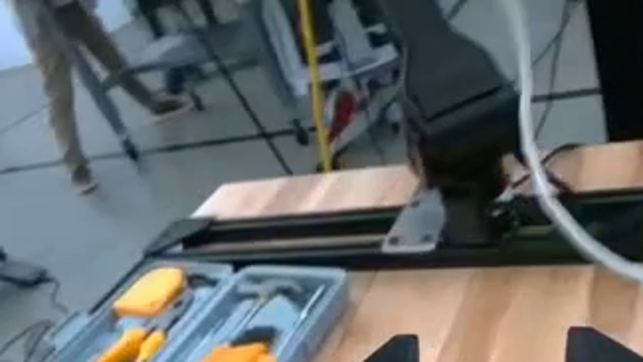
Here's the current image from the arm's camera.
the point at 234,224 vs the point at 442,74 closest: the point at 442,74
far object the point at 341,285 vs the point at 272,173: the point at 272,173
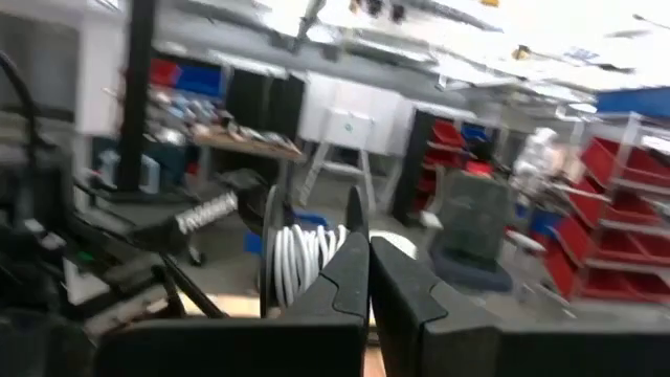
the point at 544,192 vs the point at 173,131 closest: the point at 173,131
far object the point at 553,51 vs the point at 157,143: the point at 553,51
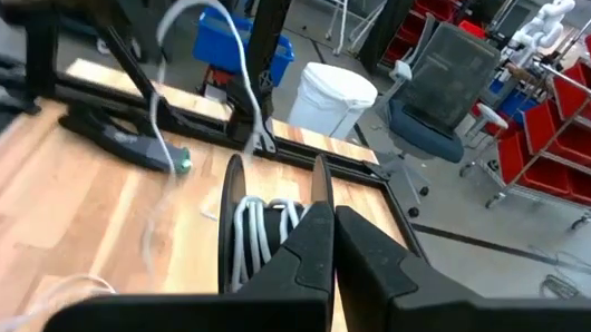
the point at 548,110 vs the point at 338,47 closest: the point at 548,110
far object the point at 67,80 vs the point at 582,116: the point at 582,116
